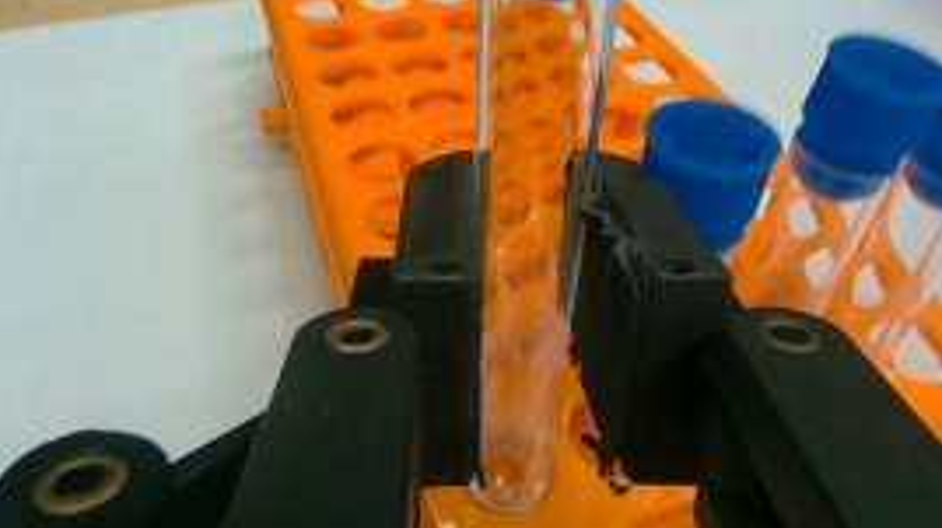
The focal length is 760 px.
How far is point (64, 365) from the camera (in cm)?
20.9
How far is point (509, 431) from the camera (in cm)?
9.7
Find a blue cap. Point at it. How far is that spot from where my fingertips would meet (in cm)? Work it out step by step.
Where the fingertips would meet: pixel (520, 244), depth ≈ 11.4 cm
Blue cap: pixel (880, 89), depth ≈ 9.3 cm
Forward = object depth - fingertip depth = 9.3 - 11.4 = -2.1 cm
Right of the fingertips ≈ 4.2 cm
Down from the fingertips ≈ -2.0 cm
Straight-line distance = √(forward² + right² + down²) = √((-2.1)² + 4.2² + (-2.0)²) = 5.1 cm
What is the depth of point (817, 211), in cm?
10.8
